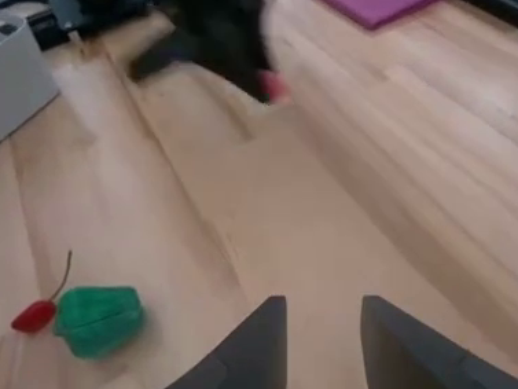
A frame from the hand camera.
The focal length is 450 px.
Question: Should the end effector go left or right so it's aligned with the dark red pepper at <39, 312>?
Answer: left

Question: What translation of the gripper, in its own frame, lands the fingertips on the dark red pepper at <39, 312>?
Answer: left: 7.6 in, down: 4.4 in, forward: 7.3 in

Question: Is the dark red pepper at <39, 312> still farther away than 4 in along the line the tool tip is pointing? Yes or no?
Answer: yes

